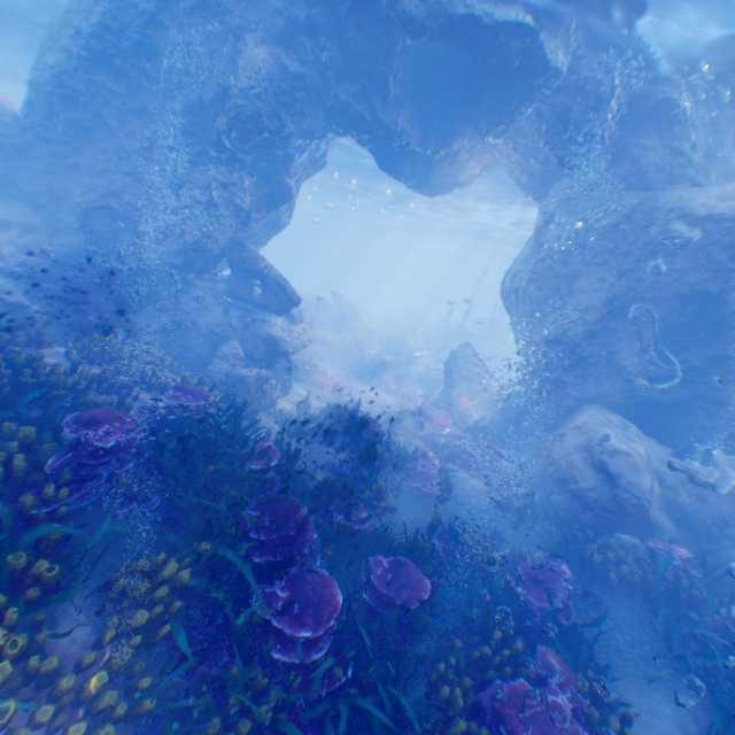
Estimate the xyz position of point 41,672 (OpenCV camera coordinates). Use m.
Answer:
(-2.94, 2.75, 3.32)

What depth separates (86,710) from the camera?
3479mm

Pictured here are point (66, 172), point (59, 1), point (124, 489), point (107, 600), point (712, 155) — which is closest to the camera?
point (107, 600)

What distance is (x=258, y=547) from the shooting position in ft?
17.6

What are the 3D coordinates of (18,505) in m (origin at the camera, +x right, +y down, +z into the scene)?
(-4.31, 1.71, 4.54)

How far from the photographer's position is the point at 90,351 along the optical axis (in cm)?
907

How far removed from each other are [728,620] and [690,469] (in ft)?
12.6

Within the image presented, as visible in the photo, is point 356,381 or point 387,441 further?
point 356,381

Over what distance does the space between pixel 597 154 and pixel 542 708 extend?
12905mm

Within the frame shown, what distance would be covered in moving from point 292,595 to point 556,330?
11046mm

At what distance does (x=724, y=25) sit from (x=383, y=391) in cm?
1803

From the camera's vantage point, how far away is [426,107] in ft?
41.0

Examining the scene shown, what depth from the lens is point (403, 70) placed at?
37.0ft

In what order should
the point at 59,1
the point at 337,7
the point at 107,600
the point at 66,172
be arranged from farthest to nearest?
the point at 59,1
the point at 66,172
the point at 337,7
the point at 107,600

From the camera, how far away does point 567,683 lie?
5.57 m

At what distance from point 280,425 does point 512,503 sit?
721 centimetres

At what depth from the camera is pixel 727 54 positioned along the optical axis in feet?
29.9

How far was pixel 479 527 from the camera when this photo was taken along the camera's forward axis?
9.46 meters

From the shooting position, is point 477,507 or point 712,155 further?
point 712,155

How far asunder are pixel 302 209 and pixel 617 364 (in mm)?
51444

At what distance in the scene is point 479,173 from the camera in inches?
589

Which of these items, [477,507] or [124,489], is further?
[477,507]

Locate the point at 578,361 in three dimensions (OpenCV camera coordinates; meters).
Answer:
(6.72, -0.20, 11.73)
